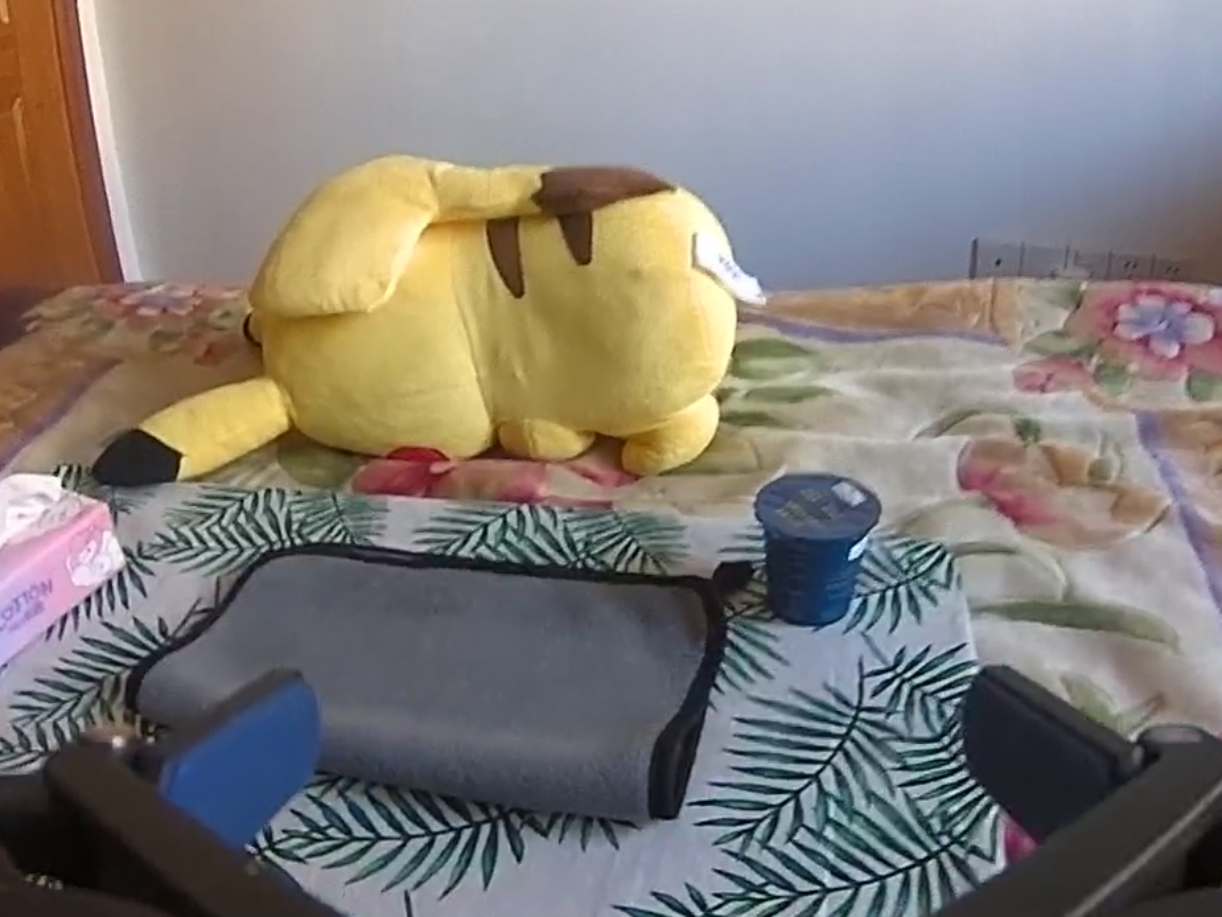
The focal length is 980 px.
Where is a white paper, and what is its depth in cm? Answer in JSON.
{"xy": [13, 506], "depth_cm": 51.8}
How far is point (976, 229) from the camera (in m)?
1.618
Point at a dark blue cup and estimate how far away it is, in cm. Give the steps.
Pixel: (821, 518)
Endpoints: (817, 473), (817, 625)
Span in pixels = 625 - 473 = 152 px
Physical span: about 8.4 cm
Depth = focal length * physical span / span in pixels = 980 * 8.4 / 152 = 54.2 cm
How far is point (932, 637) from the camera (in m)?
0.519
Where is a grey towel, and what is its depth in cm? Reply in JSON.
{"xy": [511, 686], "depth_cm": 48.1}
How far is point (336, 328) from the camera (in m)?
0.702
